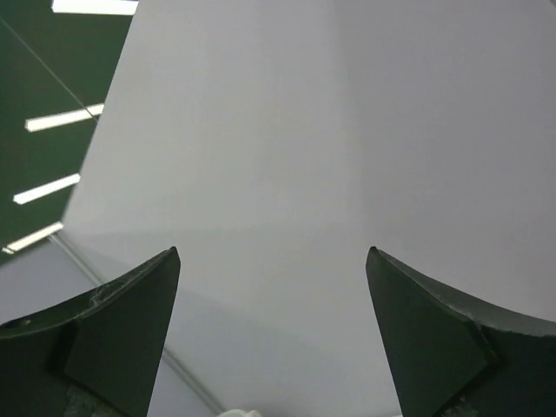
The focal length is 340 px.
Distance of point <143, 349> from the lens? No need to be exact. Use a full sentence.
Answer: Relative to the camera, point <143, 349> sits at a depth of 11 cm.
I want to know how far point <218, 303> is from the camera. No need to be exact. Use a full sentence.
Answer: The camera sees point <218, 303> at a depth of 83 cm.
Camera distance of point <76, 399>? No need to be exact. Use a full sentence.
Answer: From the viewpoint of this photo, point <76, 399> is 7 cm away.
Camera-to-point <484, 218> range? No need to be exact. Use a full sentence.
Answer: The z-distance from the camera to point <484, 218> is 48 cm.
How far does point <73, 140> lie from the point of view of this shot? No need to be exact. Use a full sentence.
Answer: Along the camera's viewing axis, point <73, 140> is 134 cm out.
how far is it point <76, 399> to point <484, 218>
No need to be exact. Use a full sentence.
Answer: The estimated distance from point <484, 218> to point <76, 399> is 53 cm.
What distance is point <124, 324> from the camera at? No need to be exact. Use a full sentence.
Answer: The photo places point <124, 324> at a depth of 9 cm.
